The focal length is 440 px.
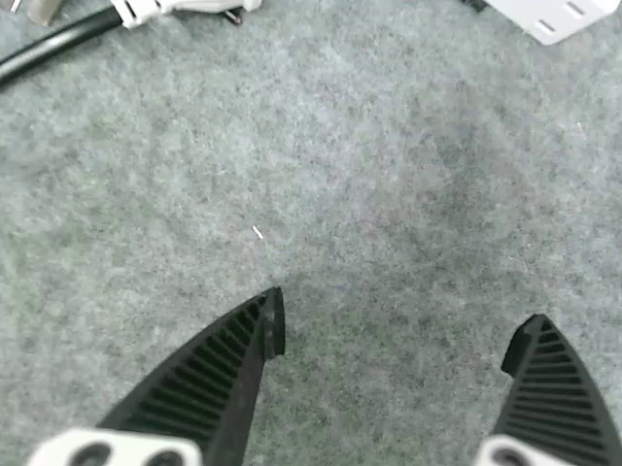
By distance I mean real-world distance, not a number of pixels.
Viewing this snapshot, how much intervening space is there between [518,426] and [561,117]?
12.1 centimetres

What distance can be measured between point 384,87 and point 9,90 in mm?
109

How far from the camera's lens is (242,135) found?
0.438 ft

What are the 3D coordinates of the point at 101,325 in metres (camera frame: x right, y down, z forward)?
(-0.061, 0.026, 0.123)

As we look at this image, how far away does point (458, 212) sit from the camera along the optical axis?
15.0cm

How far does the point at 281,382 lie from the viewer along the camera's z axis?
0.440 ft

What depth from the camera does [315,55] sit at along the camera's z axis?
0.139 m

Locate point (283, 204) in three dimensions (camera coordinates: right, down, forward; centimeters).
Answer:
(-1.2, -0.9, 13.6)

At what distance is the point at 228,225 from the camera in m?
0.132

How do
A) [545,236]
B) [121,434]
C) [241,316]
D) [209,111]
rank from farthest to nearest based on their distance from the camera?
[545,236], [209,111], [241,316], [121,434]

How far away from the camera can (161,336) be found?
0.127 metres

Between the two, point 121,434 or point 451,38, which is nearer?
point 121,434

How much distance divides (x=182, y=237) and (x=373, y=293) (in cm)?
6.2

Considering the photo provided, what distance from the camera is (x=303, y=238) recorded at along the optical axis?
0.450 ft

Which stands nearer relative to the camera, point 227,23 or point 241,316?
point 241,316

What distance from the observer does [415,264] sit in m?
0.145

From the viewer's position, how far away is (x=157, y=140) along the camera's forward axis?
0.420ft

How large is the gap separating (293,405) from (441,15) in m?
0.137

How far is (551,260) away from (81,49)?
166 millimetres

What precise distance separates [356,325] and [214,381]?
0.193 feet

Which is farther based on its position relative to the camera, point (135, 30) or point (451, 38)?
point (451, 38)

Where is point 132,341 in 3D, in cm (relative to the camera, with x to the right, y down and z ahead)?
(-5.3, 3.1, 12.5)

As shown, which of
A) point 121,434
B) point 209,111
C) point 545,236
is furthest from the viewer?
point 545,236
